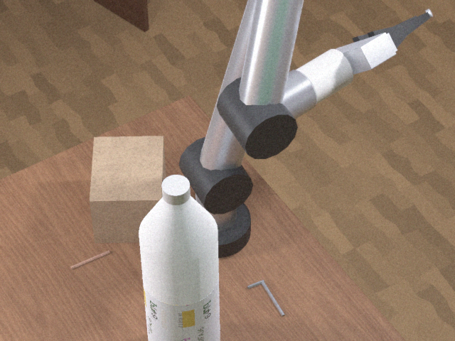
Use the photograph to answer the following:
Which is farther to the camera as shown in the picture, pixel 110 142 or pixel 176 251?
pixel 110 142

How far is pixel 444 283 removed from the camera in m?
2.763

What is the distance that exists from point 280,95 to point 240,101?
0.153 feet

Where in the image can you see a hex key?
(269, 294)

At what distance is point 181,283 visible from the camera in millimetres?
1514

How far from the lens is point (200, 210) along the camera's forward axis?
58.75 inches

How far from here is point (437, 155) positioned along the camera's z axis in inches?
118.13

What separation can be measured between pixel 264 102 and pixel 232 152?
0.129 meters

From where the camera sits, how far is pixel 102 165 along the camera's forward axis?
5.847ft

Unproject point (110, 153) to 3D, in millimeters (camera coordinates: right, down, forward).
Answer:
(-154, -23, 1797)

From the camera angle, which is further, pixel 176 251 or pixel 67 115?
pixel 67 115

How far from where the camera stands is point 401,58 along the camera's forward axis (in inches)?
126.43

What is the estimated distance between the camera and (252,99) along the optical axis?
156.3 cm

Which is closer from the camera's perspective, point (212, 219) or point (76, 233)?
point (212, 219)

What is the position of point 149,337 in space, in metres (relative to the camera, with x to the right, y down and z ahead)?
(-0.093, 0.200, 1.634)

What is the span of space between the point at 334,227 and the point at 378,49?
4.227 ft

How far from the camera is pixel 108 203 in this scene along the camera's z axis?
1.746 metres

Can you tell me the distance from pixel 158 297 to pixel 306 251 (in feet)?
1.019
